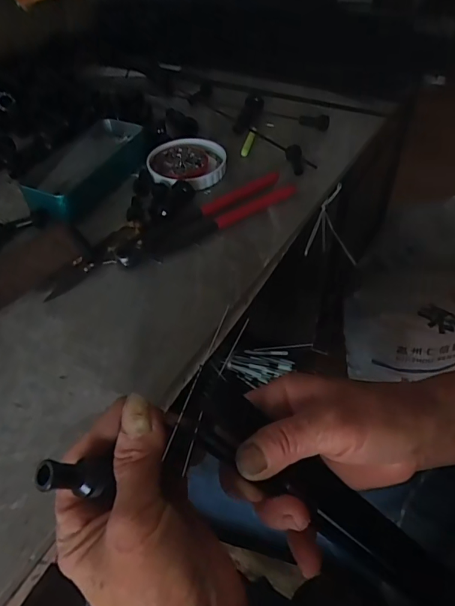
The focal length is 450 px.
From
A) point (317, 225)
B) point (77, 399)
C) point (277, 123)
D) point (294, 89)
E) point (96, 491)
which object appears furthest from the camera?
point (317, 225)

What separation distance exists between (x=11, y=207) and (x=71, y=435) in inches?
12.02

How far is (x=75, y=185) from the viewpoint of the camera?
47.7cm

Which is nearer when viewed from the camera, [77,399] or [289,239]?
[77,399]

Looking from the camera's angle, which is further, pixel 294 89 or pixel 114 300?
pixel 294 89

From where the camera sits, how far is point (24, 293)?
40.6cm

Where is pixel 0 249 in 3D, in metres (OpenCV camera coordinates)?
(-0.228, -0.054, 0.453)

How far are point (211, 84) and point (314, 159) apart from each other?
271 mm

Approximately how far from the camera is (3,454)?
1.000ft

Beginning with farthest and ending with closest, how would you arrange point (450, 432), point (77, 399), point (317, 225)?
1. point (317, 225)
2. point (77, 399)
3. point (450, 432)

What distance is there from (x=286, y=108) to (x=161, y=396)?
0.46m

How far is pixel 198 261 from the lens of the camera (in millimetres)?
426

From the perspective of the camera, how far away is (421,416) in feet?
0.82

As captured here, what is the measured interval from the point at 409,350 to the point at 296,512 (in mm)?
870

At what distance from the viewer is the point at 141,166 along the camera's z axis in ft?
1.74

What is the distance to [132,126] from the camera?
548mm

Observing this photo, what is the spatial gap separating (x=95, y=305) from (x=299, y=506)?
243mm

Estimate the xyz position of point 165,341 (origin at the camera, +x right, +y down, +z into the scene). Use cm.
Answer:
(-5.0, 3.1, 36.3)

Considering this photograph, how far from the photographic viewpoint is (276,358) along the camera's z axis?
120.2 cm

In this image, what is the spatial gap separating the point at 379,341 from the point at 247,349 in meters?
0.36

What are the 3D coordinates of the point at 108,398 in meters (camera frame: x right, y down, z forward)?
(-0.087, 0.070, 0.329)

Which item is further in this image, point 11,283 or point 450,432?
point 11,283

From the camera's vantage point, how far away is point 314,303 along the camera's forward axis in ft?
3.44
